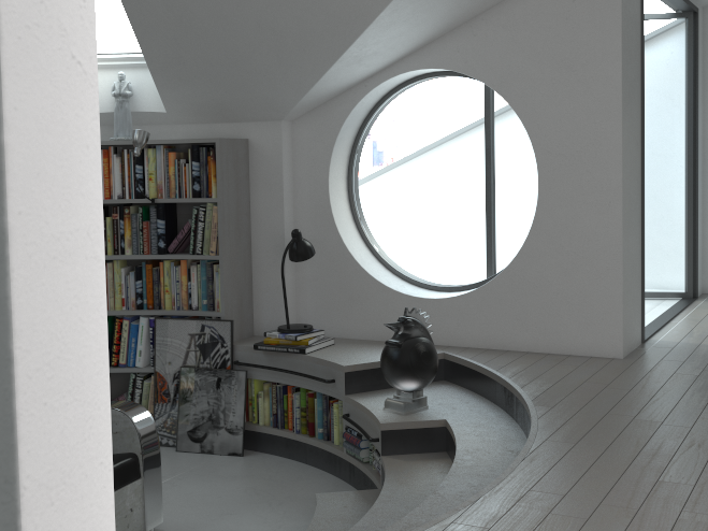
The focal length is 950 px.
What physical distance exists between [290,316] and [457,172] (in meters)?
20.2

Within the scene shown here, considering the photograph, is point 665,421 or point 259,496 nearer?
point 665,421

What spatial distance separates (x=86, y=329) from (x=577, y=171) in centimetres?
468

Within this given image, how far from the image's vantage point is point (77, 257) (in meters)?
1.24

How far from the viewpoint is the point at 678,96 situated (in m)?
28.6

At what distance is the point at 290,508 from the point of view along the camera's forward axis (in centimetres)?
526

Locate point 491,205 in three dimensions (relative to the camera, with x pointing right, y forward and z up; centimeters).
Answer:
(342, 2353, 148)

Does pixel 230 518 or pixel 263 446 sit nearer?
pixel 230 518

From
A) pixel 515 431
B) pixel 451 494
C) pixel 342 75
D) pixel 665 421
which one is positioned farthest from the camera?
pixel 342 75

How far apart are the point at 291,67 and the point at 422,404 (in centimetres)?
218

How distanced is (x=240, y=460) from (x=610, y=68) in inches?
131

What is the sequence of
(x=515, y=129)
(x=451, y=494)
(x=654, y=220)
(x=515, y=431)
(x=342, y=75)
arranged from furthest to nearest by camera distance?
(x=515, y=129)
(x=654, y=220)
(x=342, y=75)
(x=515, y=431)
(x=451, y=494)

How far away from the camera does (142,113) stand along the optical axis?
6.61m

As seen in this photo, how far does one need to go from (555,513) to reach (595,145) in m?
2.90

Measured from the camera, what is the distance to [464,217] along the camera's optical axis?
26226 mm

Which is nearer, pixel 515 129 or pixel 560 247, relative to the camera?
pixel 560 247

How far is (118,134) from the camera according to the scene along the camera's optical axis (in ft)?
21.2

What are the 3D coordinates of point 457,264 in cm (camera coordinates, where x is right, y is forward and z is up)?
(286, 2630, 2)

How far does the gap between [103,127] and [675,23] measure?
83.0ft

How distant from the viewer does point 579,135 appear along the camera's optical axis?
18.2ft

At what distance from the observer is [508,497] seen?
334cm

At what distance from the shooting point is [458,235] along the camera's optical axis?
2628 cm

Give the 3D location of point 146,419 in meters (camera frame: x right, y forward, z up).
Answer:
(-1.06, 4.94, -0.78)
